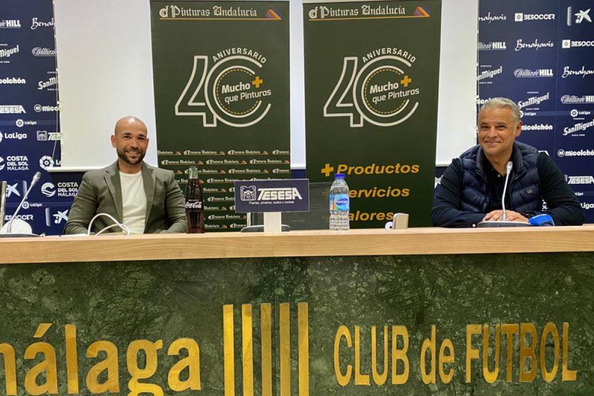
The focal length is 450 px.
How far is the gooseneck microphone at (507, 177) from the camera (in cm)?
171.1
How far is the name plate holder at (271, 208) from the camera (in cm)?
136.1
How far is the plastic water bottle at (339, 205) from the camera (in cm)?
145.2
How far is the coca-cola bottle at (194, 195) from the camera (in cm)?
189.3
